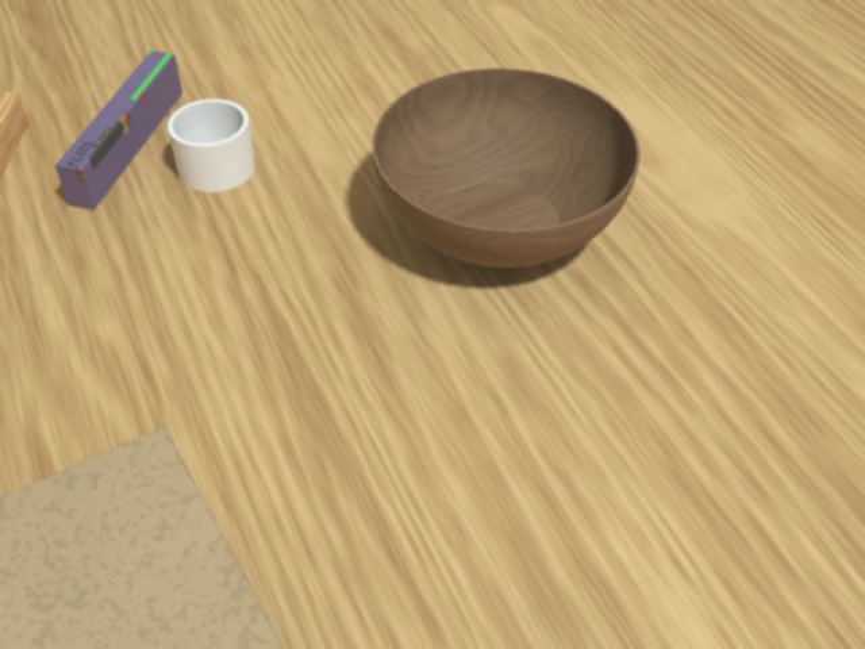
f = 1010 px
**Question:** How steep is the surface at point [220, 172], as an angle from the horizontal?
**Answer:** 89 deg

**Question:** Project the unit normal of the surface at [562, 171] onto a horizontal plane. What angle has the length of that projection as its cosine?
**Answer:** 47 deg

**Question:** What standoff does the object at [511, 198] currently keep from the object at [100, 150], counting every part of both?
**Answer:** 106 millimetres

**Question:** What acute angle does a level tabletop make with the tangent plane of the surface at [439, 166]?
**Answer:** 43 deg

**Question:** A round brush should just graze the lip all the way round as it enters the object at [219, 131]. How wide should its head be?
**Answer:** 27 millimetres

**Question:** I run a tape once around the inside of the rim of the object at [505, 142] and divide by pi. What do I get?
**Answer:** 92 millimetres

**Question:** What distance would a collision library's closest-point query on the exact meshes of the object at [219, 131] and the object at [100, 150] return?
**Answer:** 19 millimetres

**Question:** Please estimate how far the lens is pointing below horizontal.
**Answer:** 47 deg

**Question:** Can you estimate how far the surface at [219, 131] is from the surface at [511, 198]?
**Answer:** 123 millimetres

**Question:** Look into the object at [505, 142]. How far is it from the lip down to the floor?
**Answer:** 37 millimetres

